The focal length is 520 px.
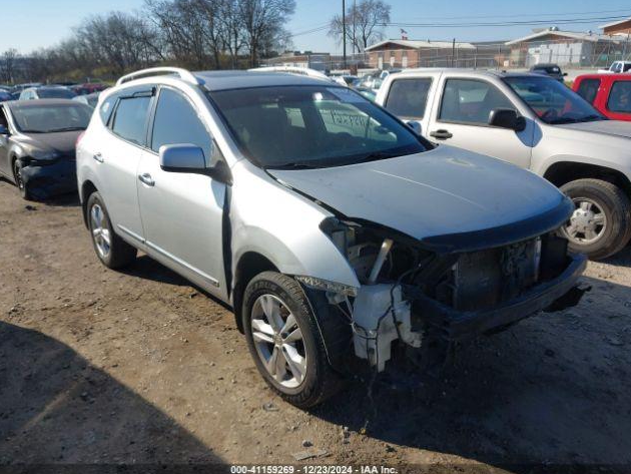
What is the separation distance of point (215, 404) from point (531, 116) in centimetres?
449

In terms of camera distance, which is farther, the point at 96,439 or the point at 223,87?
the point at 223,87

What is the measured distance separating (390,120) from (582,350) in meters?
2.22

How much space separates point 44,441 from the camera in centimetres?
284

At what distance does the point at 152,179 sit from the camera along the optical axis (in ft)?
12.7

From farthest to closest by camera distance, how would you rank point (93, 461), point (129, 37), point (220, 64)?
point (129, 37) > point (220, 64) > point (93, 461)

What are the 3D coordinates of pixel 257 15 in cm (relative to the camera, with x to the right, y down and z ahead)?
(-610, -2347, 5506)

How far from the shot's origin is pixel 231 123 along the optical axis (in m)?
3.44

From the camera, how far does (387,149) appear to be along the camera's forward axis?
12.2ft

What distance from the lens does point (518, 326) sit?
392 centimetres

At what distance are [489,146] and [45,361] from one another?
15.7 feet

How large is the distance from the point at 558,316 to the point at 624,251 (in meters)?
2.16

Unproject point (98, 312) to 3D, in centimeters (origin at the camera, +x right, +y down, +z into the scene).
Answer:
(-182, 63, 437)

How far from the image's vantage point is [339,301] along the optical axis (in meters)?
2.59

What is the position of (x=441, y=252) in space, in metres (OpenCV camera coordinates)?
(0.58, 0.07, 2.40)

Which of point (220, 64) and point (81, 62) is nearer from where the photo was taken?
point (220, 64)

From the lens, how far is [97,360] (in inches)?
142

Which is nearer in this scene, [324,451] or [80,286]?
[324,451]

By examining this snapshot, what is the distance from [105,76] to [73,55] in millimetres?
11294

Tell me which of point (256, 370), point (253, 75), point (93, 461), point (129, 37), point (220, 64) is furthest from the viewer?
point (129, 37)

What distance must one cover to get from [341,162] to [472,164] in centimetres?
89

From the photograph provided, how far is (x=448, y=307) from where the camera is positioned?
2496mm

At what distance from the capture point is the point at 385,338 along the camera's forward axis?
2478 millimetres
